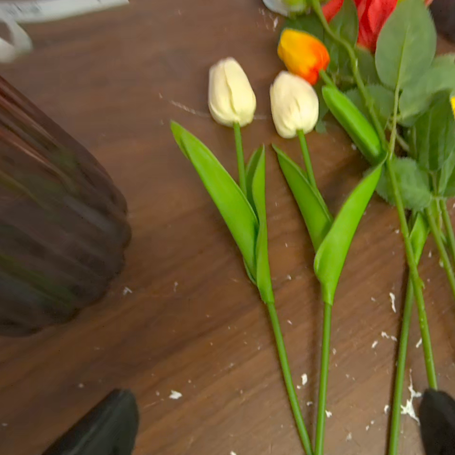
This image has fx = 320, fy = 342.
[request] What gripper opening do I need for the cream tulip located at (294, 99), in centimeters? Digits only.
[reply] 3.6
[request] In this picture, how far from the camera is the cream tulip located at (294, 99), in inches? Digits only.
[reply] 9.4
